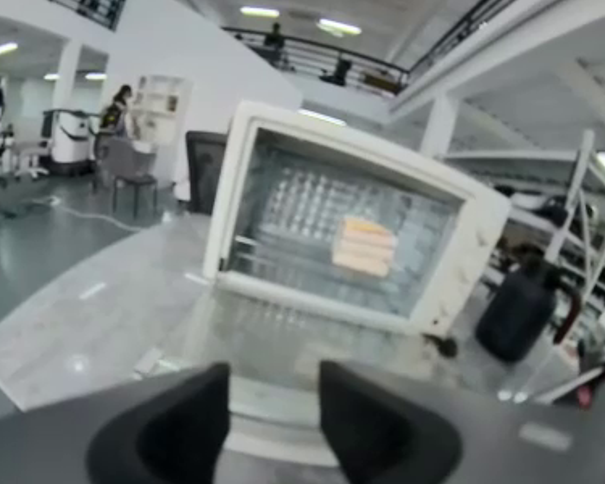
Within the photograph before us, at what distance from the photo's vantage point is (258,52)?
4544 mm

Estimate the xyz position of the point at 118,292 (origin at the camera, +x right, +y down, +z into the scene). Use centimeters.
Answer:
(-24.7, 7.0, 27.0)

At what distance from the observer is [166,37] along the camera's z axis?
299.9cm

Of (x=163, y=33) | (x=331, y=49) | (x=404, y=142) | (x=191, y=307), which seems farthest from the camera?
(x=404, y=142)

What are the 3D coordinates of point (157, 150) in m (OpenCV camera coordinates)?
(-2.393, -1.552, 3.481)

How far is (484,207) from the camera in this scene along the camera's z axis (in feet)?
1.064

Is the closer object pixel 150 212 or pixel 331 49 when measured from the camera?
pixel 150 212

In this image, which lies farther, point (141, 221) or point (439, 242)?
point (141, 221)

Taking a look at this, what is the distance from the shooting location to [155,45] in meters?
3.024

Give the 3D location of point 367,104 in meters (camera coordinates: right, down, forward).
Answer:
(1.384, -2.836, 4.627)

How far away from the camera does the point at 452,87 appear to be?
231.2 cm

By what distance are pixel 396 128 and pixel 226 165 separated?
18.058 feet

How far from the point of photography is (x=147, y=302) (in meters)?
0.278

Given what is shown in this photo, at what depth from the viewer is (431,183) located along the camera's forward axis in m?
0.315

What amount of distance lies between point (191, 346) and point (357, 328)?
24.7 cm

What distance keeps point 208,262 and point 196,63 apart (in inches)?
172.20

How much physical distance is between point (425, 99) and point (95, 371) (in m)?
4.143

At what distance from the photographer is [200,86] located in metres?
3.299

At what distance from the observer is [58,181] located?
8.141 feet

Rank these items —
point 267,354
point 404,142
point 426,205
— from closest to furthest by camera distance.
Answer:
point 267,354 → point 426,205 → point 404,142

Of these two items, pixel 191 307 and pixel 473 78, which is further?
pixel 473 78

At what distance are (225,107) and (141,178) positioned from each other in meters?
1.994

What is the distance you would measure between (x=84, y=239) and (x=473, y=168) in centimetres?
383.9
